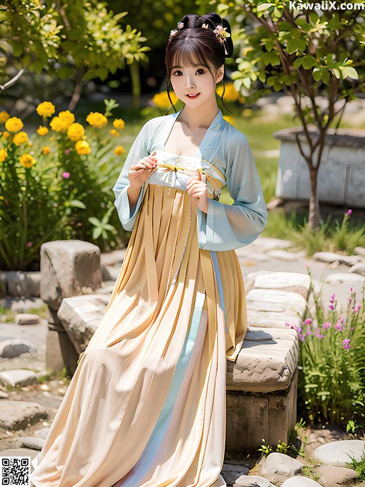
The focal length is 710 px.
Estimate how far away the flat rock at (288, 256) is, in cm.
608.2
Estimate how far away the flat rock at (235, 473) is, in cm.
302.7
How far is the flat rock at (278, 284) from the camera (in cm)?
408.0
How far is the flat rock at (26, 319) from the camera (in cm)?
480.1
